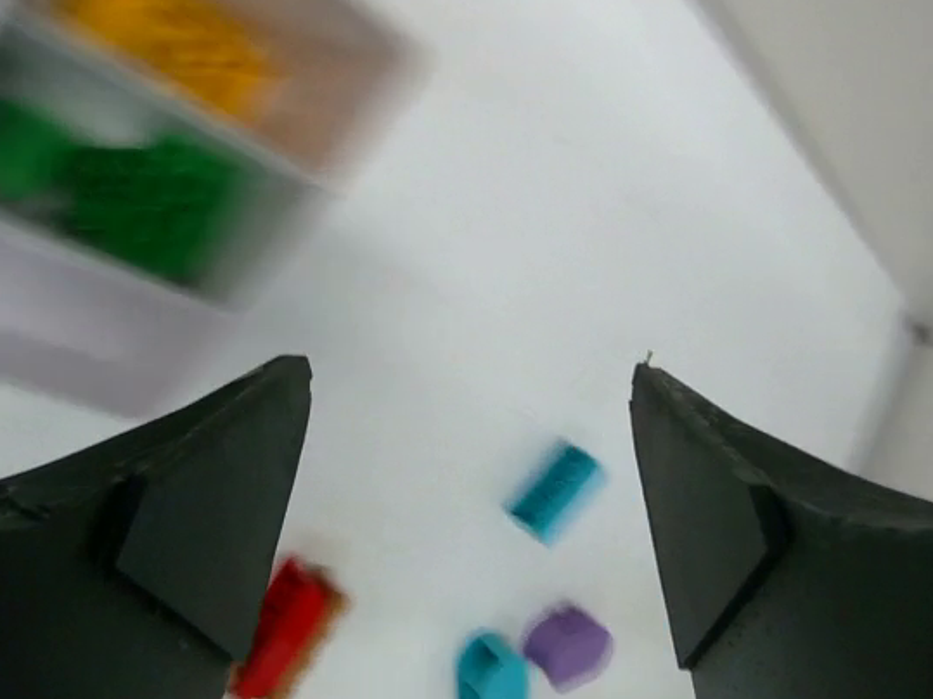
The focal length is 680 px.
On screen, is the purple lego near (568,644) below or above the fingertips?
below
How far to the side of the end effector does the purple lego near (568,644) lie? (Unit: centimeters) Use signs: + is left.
-5.8
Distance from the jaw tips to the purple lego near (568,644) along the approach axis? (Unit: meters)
0.033
